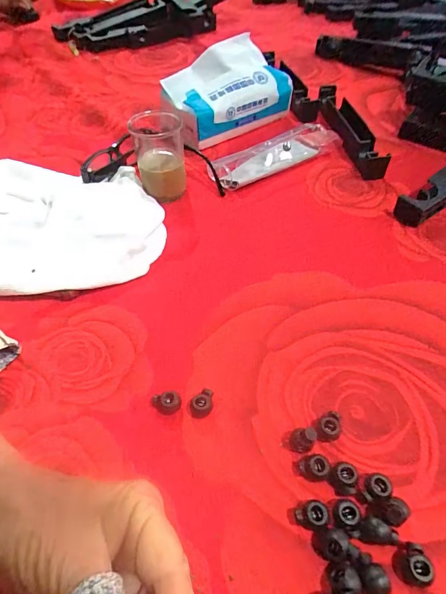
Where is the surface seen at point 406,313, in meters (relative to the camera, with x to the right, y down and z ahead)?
(0.152, 0.014, 0.303)

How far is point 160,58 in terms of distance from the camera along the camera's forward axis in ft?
2.19

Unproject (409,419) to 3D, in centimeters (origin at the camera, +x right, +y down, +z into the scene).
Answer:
(12.7, 8.3, 25.0)

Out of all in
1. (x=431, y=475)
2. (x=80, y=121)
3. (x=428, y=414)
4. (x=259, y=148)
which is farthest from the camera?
(x=80, y=121)

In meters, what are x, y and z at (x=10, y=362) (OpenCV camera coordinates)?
(-0.164, 0.051, 0.283)

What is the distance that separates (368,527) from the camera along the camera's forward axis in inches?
8.04

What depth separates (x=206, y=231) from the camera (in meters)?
0.38

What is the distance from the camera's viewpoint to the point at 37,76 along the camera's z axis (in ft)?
2.12

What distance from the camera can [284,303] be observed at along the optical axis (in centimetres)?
31.4

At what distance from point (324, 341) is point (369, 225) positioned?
15.2cm

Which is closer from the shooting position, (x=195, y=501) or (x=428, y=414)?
(x=195, y=501)

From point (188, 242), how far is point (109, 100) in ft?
1.09

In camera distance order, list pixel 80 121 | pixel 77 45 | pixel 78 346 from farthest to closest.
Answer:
pixel 77 45 > pixel 80 121 > pixel 78 346

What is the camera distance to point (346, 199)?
396mm

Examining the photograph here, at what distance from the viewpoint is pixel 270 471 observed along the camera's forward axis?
0.23m

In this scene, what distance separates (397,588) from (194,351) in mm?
189

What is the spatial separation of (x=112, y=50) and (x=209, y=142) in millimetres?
415

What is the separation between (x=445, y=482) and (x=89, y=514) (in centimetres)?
20.7

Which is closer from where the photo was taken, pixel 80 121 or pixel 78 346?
pixel 78 346

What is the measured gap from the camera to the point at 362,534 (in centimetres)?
20.4

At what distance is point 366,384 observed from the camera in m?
0.27

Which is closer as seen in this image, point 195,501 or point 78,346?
point 195,501

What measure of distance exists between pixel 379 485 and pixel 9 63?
2.793 ft
